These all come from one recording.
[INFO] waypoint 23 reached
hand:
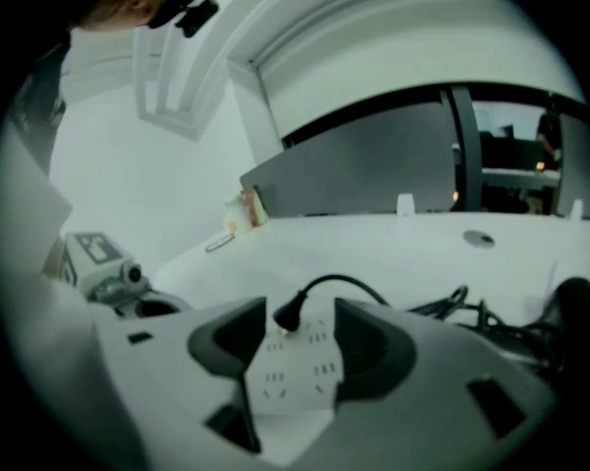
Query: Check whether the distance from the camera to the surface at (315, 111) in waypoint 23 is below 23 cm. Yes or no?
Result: No
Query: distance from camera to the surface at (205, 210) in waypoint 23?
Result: 112.4 cm
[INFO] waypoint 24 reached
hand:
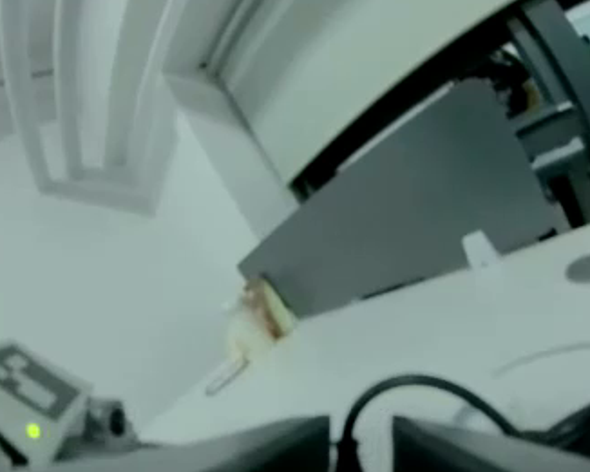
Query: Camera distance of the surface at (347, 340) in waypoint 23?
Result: 7.6 cm
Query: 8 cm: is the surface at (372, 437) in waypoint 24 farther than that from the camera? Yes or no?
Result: Yes
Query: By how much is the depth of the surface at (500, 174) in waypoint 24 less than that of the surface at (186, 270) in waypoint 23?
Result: 11.4 cm
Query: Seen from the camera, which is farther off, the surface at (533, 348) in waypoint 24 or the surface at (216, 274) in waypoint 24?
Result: The surface at (216, 274) in waypoint 24
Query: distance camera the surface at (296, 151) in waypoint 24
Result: 94.0 cm
